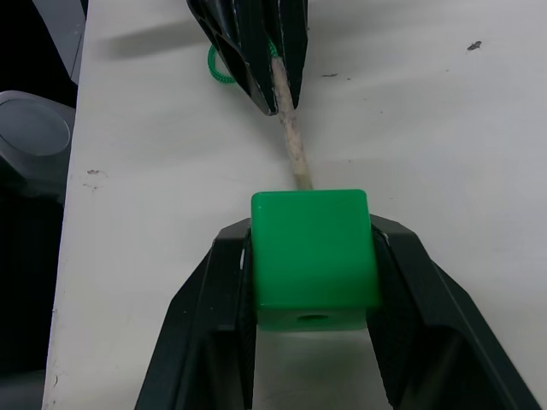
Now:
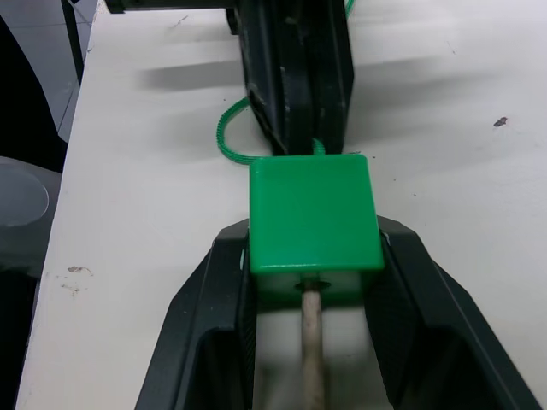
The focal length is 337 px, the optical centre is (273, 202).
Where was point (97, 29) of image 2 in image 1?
out of view
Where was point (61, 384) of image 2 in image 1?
[88, 253]
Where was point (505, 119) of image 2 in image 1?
[480, 43]
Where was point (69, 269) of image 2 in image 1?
[88, 172]
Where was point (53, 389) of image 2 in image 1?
[83, 256]
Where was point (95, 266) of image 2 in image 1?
[109, 170]
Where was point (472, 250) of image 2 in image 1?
[426, 159]
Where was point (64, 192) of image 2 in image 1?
[80, 111]
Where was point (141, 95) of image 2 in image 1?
[142, 24]
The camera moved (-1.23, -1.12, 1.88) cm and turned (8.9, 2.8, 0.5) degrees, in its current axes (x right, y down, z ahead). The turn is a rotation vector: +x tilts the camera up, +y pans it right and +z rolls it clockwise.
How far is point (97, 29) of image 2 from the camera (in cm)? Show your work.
Same point in image 1: out of view, so can't triangulate
Depth ≈ 16.0 cm
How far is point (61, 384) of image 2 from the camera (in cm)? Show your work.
Same point in image 1: (88, 253)
Lens distortion: small
Corrected for the turn = (88, 253) rotated by (-8.9, -2.8, -0.5) degrees = (59, 313)
Parallax in y = 313 - 384 = -71 px
Pixels from centre = 313 - 202 = 111 px
Depth = (focal length * move down - pixels from centre * move ahead) / parallax = (337 * (-1.12) - 111 * 1.88) / (-71) = (-377.44 - 208.68) / (-71) = -586.12 / (-71) = 8.3 cm
